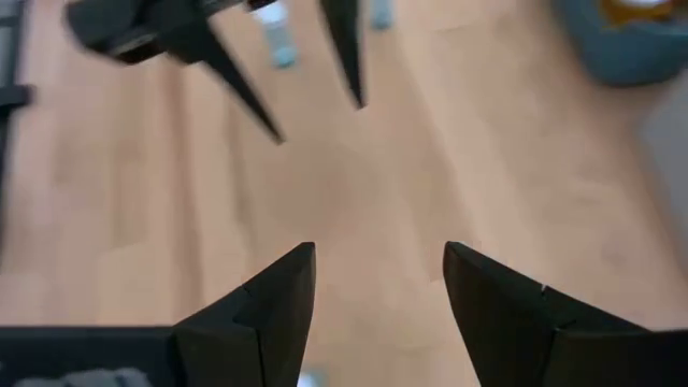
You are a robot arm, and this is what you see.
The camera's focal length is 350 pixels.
> What 3D move, in the hand's own frame, puts the fingertips on the teal bin at x=634, y=54 (centimetres)? Answer in JSON. Count right and down and forward as positive.
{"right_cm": 23.2, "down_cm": -6.5, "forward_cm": 21.8}
